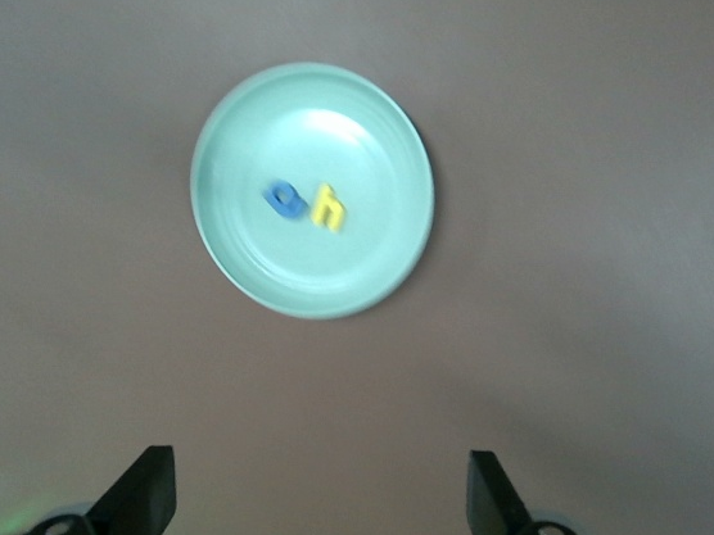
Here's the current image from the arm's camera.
<question>How far back from the lens is the spot at pixel (x=189, y=466), in millimeters?</question>
<answer>508</answer>
<question>What distance separates the spot at pixel (x=646, y=517) from the green plate at (x=388, y=127), in millimeters?</question>
<answer>406</answer>
<question>When you look at this photo, can you tell me which of the two, the green plate at (x=388, y=127) or the spot at pixel (x=23, y=367), is positioned farther away from the camera that took it?</question>
<answer>spot at pixel (x=23, y=367)</answer>
<question>What's the camera's distance to the spot at pixel (x=87, y=0), in millimeters?</question>
<answer>430</answer>
<question>Quick one: the spot at pixel (x=646, y=517) or the spot at pixel (x=670, y=84), which is farther out from the camera?</question>
<answer>spot at pixel (x=646, y=517)</answer>
